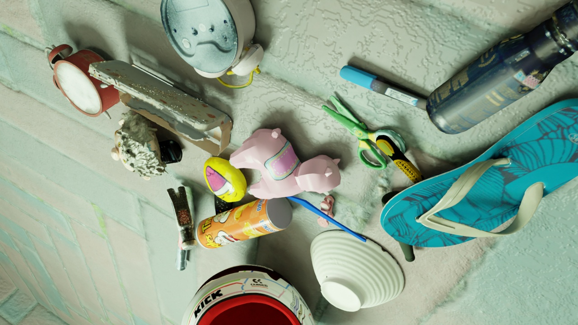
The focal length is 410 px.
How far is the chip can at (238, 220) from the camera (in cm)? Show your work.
Opposite edges: (196, 234), (292, 209)
Physical span across the line of sight ≈ 18.4 cm
Apparent span = sqrt((292 - 196)^2 + (234 - 209)^2) = 99 px
Depth = focal length * physical span / apparent span = 410 * 18.4 / 99 = 76.2 cm
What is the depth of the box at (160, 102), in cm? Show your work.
Opposite edges: (91, 63), (230, 142)
Physical span across the line of sight ≈ 25.4 cm
Apparent span = sqrt((230 - 91)^2 + (142 - 63)^2) = 160 px
Depth = focal length * physical span / apparent span = 410 * 25.4 / 160 = 65.1 cm
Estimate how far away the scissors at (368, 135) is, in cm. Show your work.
Opposite edges: (323, 105), (403, 152)
Physical span across the line of sight ≈ 12.2 cm
Apparent span = sqrt((403 - 323)^2 + (152 - 105)^2) = 93 px
Depth = focal length * physical span / apparent span = 410 * 12.2 / 93 = 53.8 cm
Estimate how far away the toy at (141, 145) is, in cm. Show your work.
Opposite edges: (141, 115), (141, 176)
Physical span across the line of sight ≈ 11.5 cm
Apparent span = 176 - 115 = 61 px
Depth = focal length * physical span / apparent span = 410 * 11.5 / 61 = 77.3 cm
